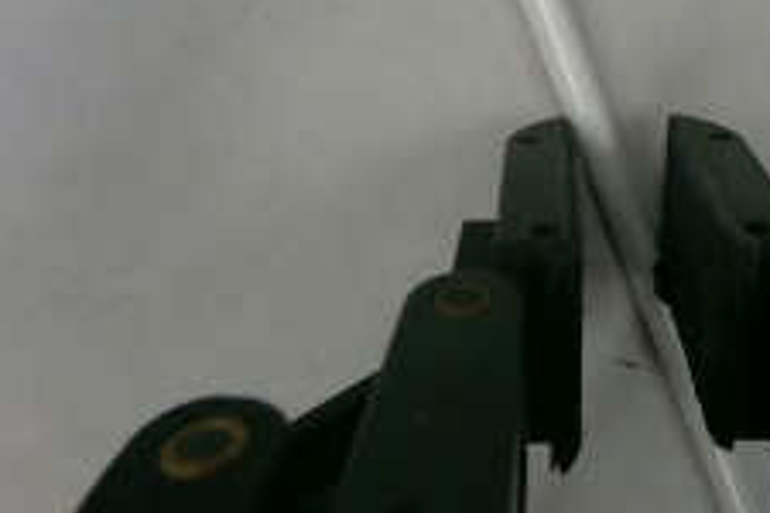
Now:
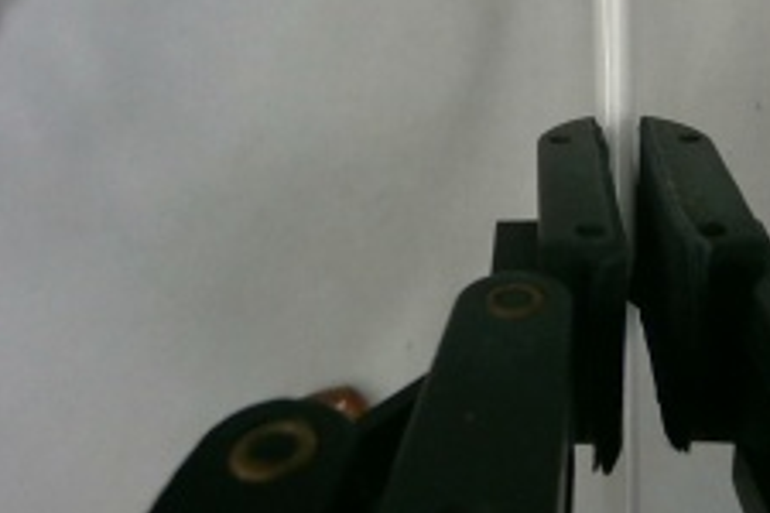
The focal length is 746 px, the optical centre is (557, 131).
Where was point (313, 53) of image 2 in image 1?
[10, 118]
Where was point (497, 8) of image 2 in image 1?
[252, 53]
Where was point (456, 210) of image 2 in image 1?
[209, 317]
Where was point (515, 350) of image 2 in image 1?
on the gripper
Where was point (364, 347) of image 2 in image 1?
hidden
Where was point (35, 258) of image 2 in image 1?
out of view
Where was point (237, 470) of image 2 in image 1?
on the gripper
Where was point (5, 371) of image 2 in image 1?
out of view
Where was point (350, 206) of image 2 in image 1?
[71, 315]
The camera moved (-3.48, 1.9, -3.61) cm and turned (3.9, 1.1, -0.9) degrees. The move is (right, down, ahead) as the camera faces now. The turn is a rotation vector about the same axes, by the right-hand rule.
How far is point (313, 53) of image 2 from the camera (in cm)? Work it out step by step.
In image 1: (10, 118)
Lens distortion: small
With the camera's turn undone = (10, 118) rotated by (-3.9, -1.1, 0.9) degrees = (-13, 160)
Parallax in x = -13 − 313 = -326 px
Pixels from centre = -13 − 557 = -570 px
Depth = (focal length × move right − pixels from centre × move ahead) ÷ parallax = (746 × (-3.48) − (-570) × (-3.61)) ÷ (-326) = (-2596.08 − 2057.7) ÷ (-326) = -4653.78 ÷ (-326) = 14.3 cm
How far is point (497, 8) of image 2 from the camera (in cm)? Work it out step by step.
In image 1: (252, 53)
Lens distortion: small
With the camera's turn undone = (252, 53) rotated by (-3.9, -1.1, 0.9) degrees = (238, 99)
Parallax in x = 238 − 497 = -259 px
Pixels from centre = 238 − 557 = -319 px
Depth = (focal length × move right − pixels from centre × move ahead) ÷ parallax = (746 × (-3.48) − (-319) × (-3.61)) ÷ (-259) = (-2596.08 − 1151.59) ÷ (-259) = -3747.67 ÷ (-259) = 14.5 cm
